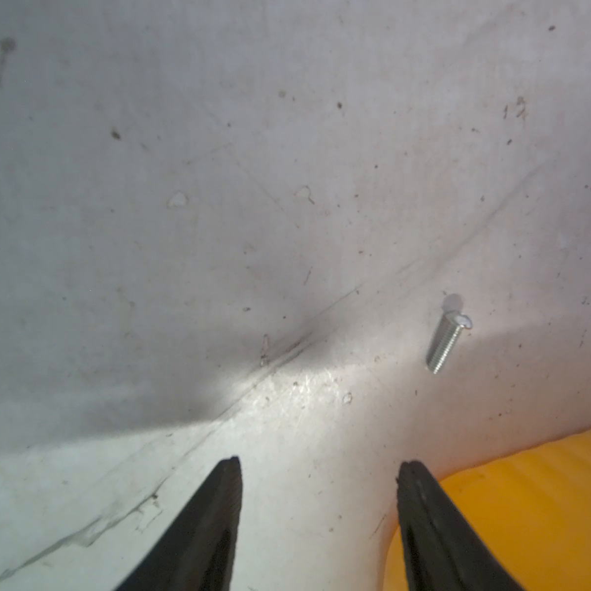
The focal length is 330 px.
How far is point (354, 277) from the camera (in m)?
0.11
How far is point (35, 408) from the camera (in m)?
0.09
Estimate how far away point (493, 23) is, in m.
0.10
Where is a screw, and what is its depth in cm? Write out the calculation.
Position in the image: (452, 323)
Endpoints: (426, 362), (462, 314)
Span in the image = sqrt((462 - 426)^2 + (362 - 314)^2) = 60 px
True span: about 2.2 cm
Depth = focal length * true span / span in the image = 330 * 2.2 / 60 = 12.1 cm
